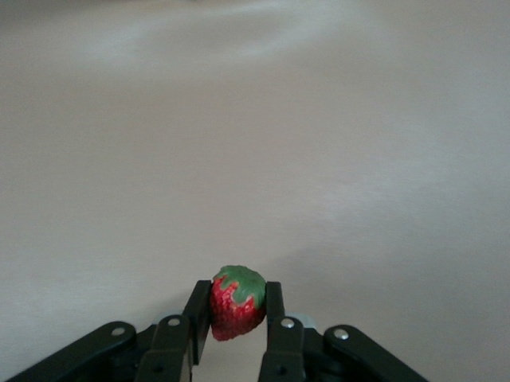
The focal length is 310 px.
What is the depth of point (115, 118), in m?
0.260
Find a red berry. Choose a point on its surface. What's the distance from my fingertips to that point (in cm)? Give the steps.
Where the fingertips would meet: at (238, 311), depth ≈ 16.4 cm
Red berry: at (234, 308), depth ≈ 13.7 cm
Ahead = object depth - fingertip depth = 13.7 - 16.4 = -2.7 cm
Right of the fingertips ≈ 0.0 cm
Down from the fingertips ≈ -1.2 cm
Total distance = √(ahead² + right² + down²) = √((-2.7)² + 0.0² + (-1.2)²) = 3.0 cm
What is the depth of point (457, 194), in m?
0.268
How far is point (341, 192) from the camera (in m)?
0.260
